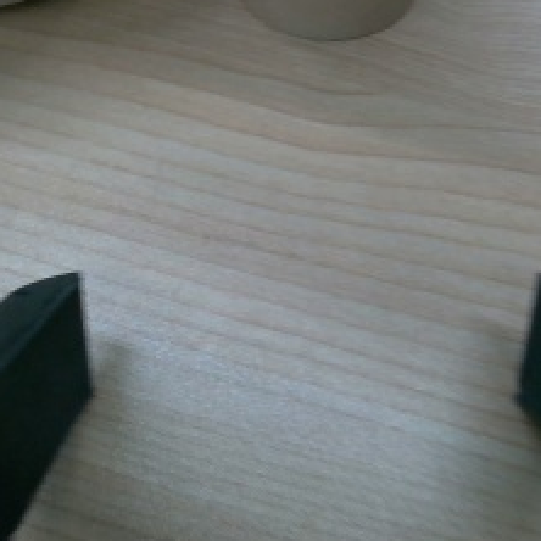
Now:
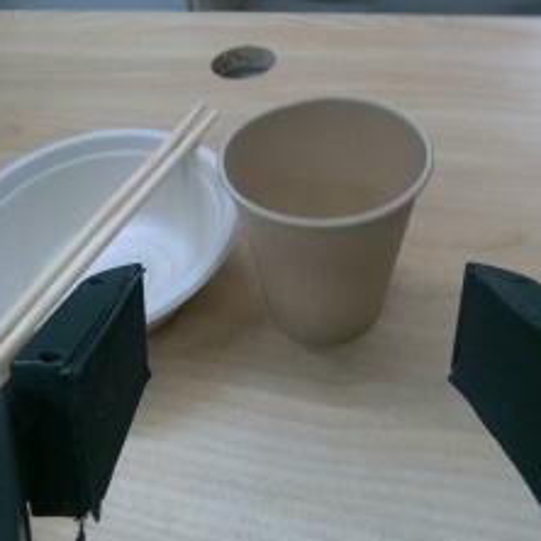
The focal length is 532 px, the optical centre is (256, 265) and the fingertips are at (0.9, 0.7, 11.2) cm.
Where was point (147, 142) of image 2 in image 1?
out of view
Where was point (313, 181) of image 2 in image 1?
out of view
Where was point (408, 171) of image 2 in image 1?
out of view
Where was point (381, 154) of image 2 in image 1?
out of view
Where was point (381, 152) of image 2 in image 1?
out of view
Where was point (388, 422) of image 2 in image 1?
[408, 151]
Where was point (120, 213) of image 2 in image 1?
out of view
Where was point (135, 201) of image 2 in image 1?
out of view
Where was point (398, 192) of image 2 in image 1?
out of view
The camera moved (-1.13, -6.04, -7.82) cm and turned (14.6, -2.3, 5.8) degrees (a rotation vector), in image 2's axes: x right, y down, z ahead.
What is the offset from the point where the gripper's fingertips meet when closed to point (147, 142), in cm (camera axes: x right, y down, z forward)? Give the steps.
Match in image 1: out of view, so can't triangulate
Depth ~ 27.0 cm
Right of the camera = (x - centre x) * depth / focal length = (147 - 256) * 27.0 / 532 = -5.5 cm
Down from the camera = (y - centre y) * depth / focal length = (142 - 265) * 27.0 / 532 = -6.2 cm
From the fingertips = (right, down, depth) - fingertips = (-5.5, -6.2, 27.0) - (0.9, 0.7, 11.2) = (-6.4, -6.9, 15.8) cm
Between the fingers? no
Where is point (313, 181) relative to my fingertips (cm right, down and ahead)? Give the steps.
Match in image 1: out of view, so can't triangulate
Depth ~ 23.1 cm
Right of the camera = (x - centre x) * depth / focal length = (313 - 256) * 23.1 / 532 = 2.5 cm
Down from the camera = (y - centre y) * depth / focal length = (181 - 265) * 23.1 / 532 = -3.6 cm
From the fingertips = (right, down, depth) - fingertips = (2.5, -3.6, 23.1) - (0.9, 0.7, 11.2) = (1.6, -4.3, 11.9) cm
Between the fingers? no
